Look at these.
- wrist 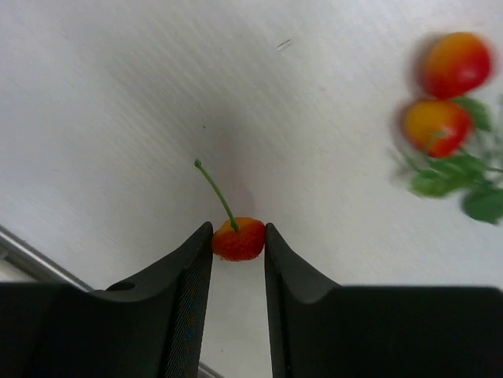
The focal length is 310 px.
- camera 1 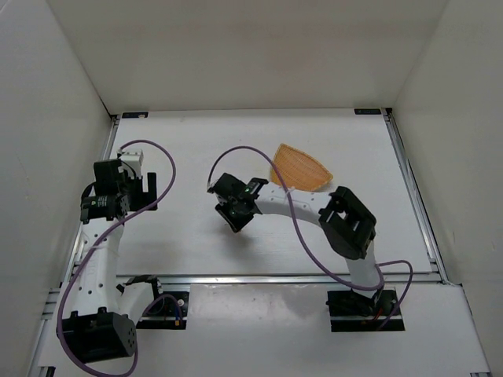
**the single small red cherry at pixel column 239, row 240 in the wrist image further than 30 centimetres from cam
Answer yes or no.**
no

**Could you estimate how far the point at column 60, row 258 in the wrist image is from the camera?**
21 centimetres

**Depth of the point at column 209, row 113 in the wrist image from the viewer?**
15 centimetres

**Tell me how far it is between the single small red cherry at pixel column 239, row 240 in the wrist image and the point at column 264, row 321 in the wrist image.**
11 centimetres

